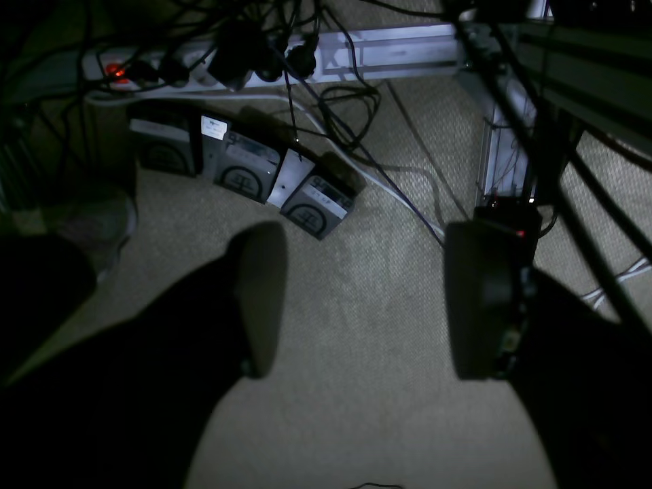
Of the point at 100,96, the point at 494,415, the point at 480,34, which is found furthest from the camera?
the point at 494,415

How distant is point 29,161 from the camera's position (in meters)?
0.68

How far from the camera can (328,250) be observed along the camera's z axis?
2.216 ft

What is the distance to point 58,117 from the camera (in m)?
0.64

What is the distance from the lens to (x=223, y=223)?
69.5cm

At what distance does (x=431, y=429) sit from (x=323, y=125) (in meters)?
0.76

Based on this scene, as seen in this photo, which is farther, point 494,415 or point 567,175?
point 494,415

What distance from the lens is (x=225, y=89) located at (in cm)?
56.1

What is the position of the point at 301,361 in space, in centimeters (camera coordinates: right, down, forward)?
(-5.1, 26.4, 84.3)

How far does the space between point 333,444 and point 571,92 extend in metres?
0.99

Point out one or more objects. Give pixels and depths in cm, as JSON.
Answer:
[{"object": "power strip", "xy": [200, 64], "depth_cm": 48.7}]

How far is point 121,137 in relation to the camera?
0.65 m

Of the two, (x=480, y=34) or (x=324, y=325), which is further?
(x=324, y=325)

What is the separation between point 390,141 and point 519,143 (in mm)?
184

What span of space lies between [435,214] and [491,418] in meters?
0.55

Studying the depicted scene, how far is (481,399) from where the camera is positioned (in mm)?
794

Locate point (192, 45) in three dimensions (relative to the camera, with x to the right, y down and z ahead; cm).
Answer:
(-16.3, -24.6, 48.1)

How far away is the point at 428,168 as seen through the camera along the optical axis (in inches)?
22.12
